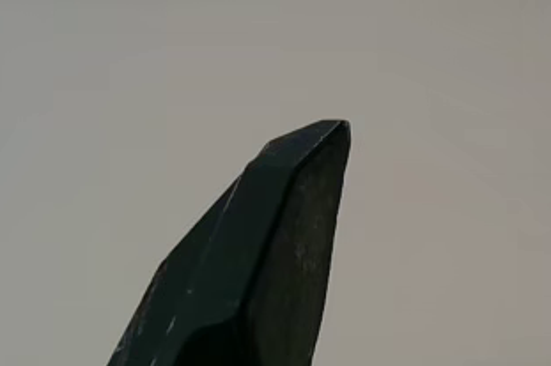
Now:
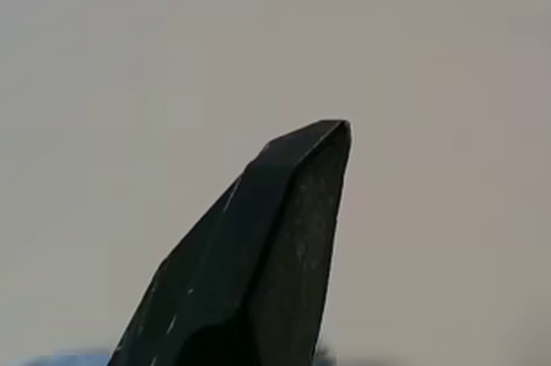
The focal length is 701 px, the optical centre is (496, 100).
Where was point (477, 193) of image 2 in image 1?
[419, 307]
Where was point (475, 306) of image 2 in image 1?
out of view
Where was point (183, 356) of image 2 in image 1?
on the gripper
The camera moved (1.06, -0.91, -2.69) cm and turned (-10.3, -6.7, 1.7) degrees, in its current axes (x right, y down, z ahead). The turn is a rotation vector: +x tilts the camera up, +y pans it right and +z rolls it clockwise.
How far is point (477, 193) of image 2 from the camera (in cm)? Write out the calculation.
Match in image 1: (419, 307)
Lens distortion: small
Corrected for the turn = (419, 307) rotated by (10.3, 6.7, -1.7) degrees = (507, 176)
Parallax in x = 507 - 477 = 30 px
Pixels from centre = 507 - 496 = 11 px
Depth = (focal length · move right - pixels from centre · move ahead) / parallax = (701 · 1.06 - 11 · (-2.69)) / 30 = (743.06 - (-29.59)) / 30 = 772.65 / 30 = 25.8 cm
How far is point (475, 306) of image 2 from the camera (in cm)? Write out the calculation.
Match in image 1: out of view, so can't triangulate
Depth ≈ 22.9 cm
